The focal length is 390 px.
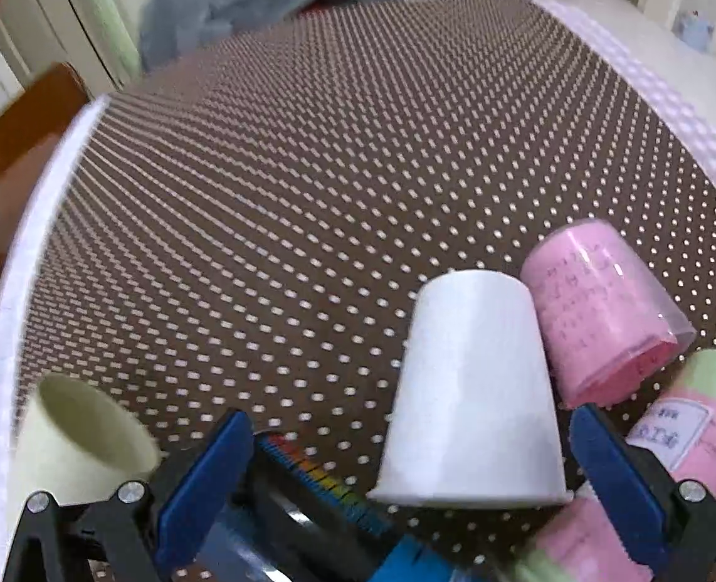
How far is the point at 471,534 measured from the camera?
0.460 feet

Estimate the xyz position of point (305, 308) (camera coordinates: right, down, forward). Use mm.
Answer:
(-28, 9, 208)

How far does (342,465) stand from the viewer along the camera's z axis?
0.17 m

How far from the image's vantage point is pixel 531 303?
15.0cm

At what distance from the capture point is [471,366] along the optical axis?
0.417 feet

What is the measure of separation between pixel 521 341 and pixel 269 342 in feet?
0.42

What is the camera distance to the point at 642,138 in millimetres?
230

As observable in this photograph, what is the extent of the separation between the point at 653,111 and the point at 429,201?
9.63 inches

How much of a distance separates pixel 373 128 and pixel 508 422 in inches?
8.95

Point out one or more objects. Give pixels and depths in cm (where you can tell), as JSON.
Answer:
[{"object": "white cup", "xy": [473, 395], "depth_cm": 12.0}, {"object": "cream cup", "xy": [81, 445]}, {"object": "pink cup", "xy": [602, 313], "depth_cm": 12.5}, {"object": "brown dotted tablecloth", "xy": [345, 144], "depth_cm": 26.3}]

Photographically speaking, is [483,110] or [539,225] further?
[483,110]

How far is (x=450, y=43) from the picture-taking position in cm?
32.0

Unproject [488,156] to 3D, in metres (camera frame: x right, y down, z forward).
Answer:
(0.085, -0.091, 0.237)

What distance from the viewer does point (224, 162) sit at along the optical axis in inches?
11.00

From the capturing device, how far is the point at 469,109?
26.4cm

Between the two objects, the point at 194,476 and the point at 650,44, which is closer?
the point at 194,476

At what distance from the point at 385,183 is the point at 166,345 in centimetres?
16.9
